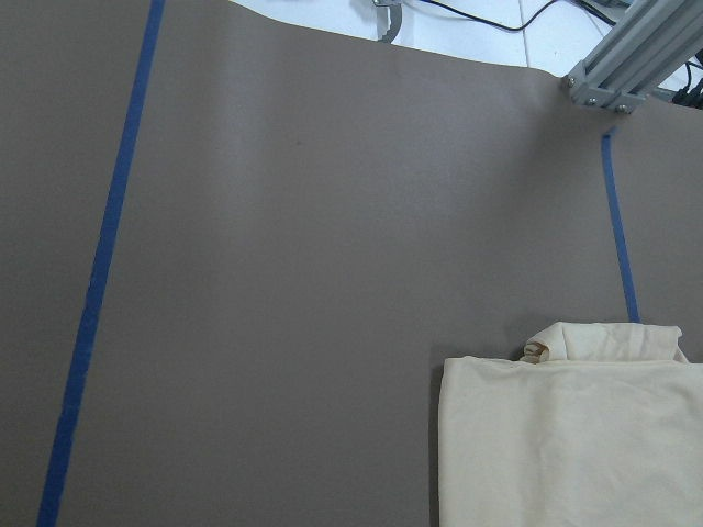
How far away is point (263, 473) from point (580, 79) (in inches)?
16.49

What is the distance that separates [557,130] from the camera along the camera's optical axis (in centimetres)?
45.8

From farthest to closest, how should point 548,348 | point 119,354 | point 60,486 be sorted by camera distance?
point 548,348, point 119,354, point 60,486

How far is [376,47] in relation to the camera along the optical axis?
17.30 inches

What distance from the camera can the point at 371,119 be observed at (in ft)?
1.35

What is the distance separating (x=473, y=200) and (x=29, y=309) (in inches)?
12.55

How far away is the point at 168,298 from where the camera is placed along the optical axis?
1.066 feet

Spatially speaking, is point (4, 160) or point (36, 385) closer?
point (36, 385)

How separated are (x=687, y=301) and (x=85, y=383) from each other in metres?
0.46

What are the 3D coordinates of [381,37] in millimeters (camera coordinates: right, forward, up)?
(34, 583, 261)

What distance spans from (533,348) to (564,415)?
5.0 centimetres

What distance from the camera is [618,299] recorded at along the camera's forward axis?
0.41 metres

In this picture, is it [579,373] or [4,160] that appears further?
[579,373]

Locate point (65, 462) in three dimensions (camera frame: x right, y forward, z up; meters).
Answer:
(-0.158, 0.280, -0.108)

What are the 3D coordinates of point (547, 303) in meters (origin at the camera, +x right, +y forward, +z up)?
(0.151, 0.394, -0.029)

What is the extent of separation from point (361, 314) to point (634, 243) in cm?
25.3

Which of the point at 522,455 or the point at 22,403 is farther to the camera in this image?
the point at 522,455

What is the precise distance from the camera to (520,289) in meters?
0.39

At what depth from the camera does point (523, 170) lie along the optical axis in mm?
433

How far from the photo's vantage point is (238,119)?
15.06 inches

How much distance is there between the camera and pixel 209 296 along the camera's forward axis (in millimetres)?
332

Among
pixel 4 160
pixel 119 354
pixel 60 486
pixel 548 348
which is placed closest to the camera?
pixel 60 486

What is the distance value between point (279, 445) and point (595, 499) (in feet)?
0.71
